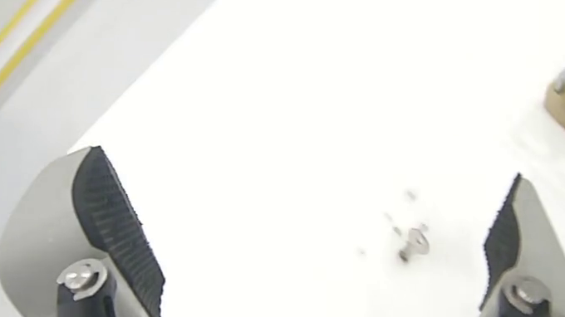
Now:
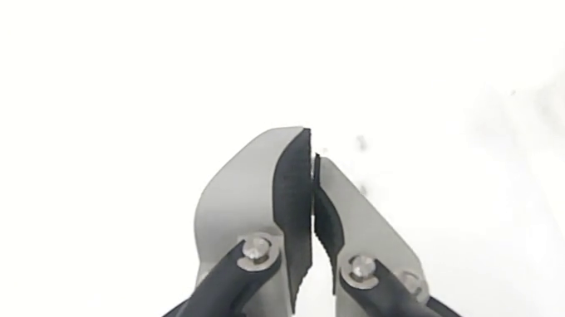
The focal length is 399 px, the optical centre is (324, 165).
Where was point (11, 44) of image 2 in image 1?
[142, 189]
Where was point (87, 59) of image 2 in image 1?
[197, 188]
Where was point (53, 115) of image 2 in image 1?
[183, 232]
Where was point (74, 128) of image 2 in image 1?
[200, 237]
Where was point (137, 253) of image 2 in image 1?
[263, 314]
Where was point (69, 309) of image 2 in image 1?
out of view
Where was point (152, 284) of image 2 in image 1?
out of view
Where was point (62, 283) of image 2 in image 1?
out of view
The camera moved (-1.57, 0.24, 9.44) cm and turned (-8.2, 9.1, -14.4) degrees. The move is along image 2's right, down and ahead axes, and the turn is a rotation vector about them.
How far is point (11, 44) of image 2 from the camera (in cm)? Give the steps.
In image 1: (142, 189)
Lens distortion: too large to triangulate
Estimated depth ≈ 28.7 cm
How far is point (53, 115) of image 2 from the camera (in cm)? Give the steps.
In image 1: (183, 232)
Lens distortion: too large to triangulate
Estimated depth ≈ 26.3 cm
